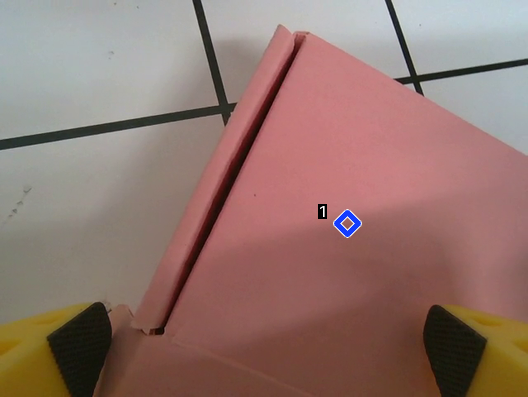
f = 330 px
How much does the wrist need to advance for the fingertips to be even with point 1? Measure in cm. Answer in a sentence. The along-axis distance from the fingertips to point 1 works out to 1.6 cm.
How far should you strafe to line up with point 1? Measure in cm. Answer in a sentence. Laterally, point 1 lies away from the gripper tips by 2.4 cm right.
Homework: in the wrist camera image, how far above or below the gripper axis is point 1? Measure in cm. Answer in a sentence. On the wrist cam picture, point 1 is away from where the fingers aim, vertically, by 2.3 cm up.
